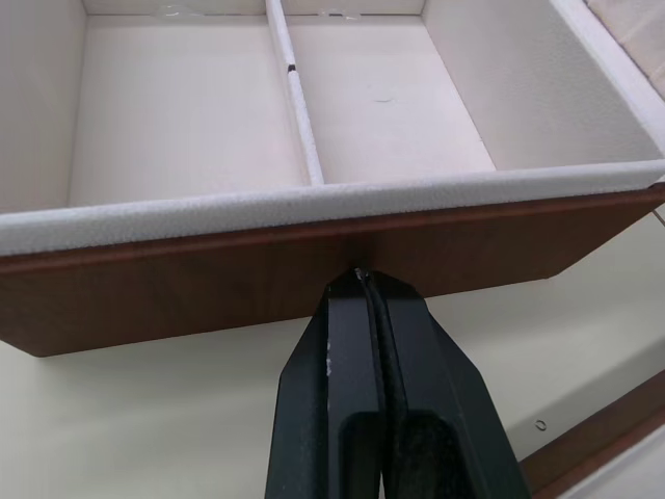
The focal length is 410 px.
point (145, 142) camera depth ... 6.5 in
camera depth of point (257, 111) ... 7.0 in
shallower of point (553, 332) and point (76, 263) ... Point (76, 263)
excess range of point (83, 76) relative to point (591, 150) ... 1.9 in
depth reading for point (526, 330) ... 5.5 in
